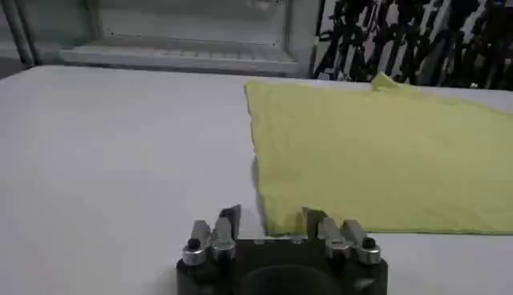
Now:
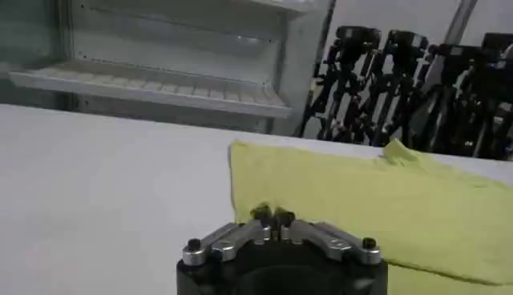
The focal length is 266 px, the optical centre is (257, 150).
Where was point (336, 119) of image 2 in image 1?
[343, 72]
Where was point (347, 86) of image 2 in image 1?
[352, 38]
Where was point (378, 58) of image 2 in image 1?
[381, 8]
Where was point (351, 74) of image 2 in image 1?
[355, 26]
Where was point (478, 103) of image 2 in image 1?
[489, 45]
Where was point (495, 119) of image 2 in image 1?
[505, 60]
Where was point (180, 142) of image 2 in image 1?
[208, 84]
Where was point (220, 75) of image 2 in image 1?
[233, 40]
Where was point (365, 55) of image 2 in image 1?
[367, 7]
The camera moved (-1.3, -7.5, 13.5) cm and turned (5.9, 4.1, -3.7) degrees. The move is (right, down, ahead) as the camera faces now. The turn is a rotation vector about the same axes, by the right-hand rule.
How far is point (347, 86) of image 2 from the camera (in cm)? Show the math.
In image 1: (352, 38)
Lens distortion: small
Corrected for the turn = (352, 38) rotated by (-5.9, -4.1, 3.7) degrees = (334, 76)
Parallax in x = 334 - 347 = -13 px
Pixels from centre = 334 - 257 = 77 px
Depth = (focal length * move right - pixels from centre * move ahead) / parallax = (266 * (-1.3) - 77 * 13.5) / (-13) = (-345.8 - 1039.5) / (-13) = -1385.3 / (-13) = 106.6 cm
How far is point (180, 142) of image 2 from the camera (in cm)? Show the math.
In image 1: (208, 84)
Lens distortion: small
Corrected for the turn = (208, 84) rotated by (-5.9, -4.1, 3.7) degrees = (193, 108)
Parallax in y = 108 - 142 = -34 px
Pixels from centre = 108 - 150 = -42 px
Depth = (focal length * move down - pixels from centre * move ahead) / parallax = (266 * (-7.5) - (-42) * 13.5) / (-34) = (-1995 - (-567)) / (-34) = -1428 / (-34) = 42.0 cm
